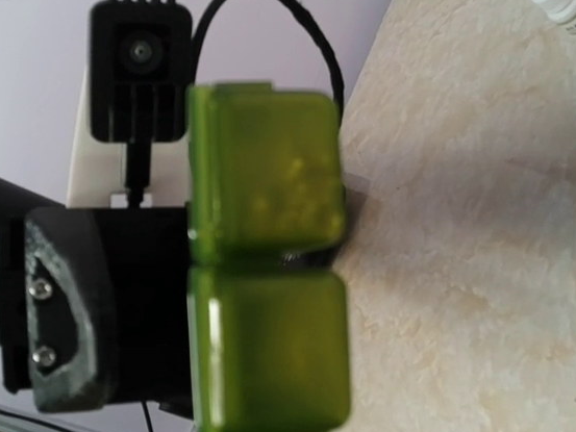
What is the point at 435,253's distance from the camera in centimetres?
45.0

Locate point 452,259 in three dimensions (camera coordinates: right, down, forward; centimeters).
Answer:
(13.5, 3.6, 42.5)

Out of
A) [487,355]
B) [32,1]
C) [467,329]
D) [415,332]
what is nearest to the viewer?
[487,355]

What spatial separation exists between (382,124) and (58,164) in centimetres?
46.2

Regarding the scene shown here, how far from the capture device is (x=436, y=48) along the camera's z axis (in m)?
0.589

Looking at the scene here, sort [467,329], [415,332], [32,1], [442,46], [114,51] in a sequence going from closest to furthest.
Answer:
[114,51]
[467,329]
[415,332]
[442,46]
[32,1]

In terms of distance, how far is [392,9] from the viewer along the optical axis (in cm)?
77.3

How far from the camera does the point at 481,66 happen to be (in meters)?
0.491

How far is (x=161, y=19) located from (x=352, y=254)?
0.453 meters

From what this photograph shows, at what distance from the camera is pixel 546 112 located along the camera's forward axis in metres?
0.382

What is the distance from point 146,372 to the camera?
0.171 m

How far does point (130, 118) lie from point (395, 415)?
1.102 feet

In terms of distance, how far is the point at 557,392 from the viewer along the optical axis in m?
0.283

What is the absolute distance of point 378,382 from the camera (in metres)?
0.451

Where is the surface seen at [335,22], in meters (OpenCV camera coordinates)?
(0.078, -0.310, 0.822)

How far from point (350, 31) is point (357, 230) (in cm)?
38.8

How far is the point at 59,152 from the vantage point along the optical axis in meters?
0.733

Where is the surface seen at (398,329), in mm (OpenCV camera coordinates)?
(97, 99, 456)

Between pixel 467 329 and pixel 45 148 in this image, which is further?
pixel 45 148

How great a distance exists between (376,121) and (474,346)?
0.375 metres

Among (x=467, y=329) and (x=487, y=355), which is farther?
(x=467, y=329)

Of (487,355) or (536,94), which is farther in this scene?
(536,94)
